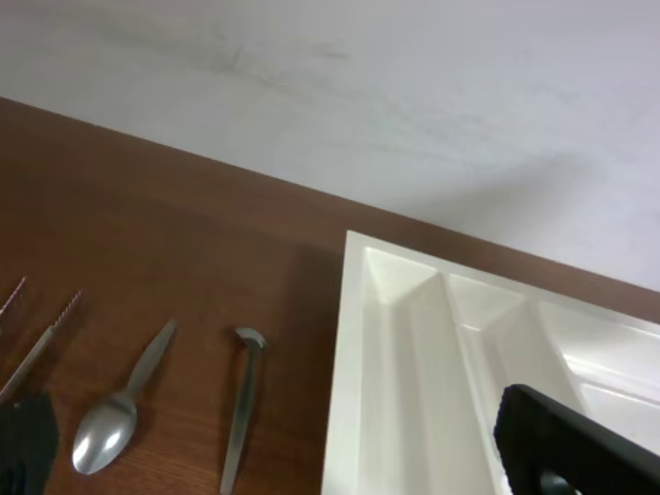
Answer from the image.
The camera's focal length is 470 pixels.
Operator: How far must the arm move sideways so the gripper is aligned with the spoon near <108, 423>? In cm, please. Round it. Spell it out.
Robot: Left: nine centimetres
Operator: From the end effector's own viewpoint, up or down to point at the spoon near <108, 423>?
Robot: Down
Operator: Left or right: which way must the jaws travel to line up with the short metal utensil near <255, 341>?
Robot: Left
